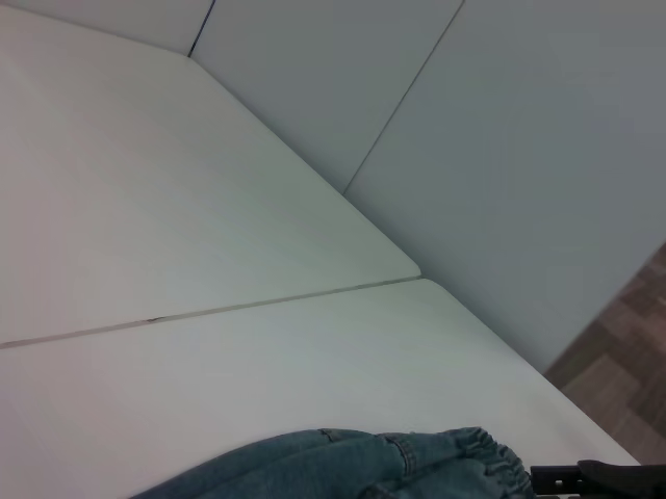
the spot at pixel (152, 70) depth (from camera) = 97.2 cm
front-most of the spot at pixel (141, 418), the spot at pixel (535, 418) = The spot at pixel (141, 418)
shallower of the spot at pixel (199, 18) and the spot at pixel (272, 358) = The spot at pixel (272, 358)
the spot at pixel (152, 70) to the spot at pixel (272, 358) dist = 61.5 cm
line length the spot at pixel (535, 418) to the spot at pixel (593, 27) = 45.9 cm
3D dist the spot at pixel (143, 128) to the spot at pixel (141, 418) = 46.3 cm
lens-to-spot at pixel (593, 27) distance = 75.6 cm
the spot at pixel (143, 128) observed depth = 77.6 cm
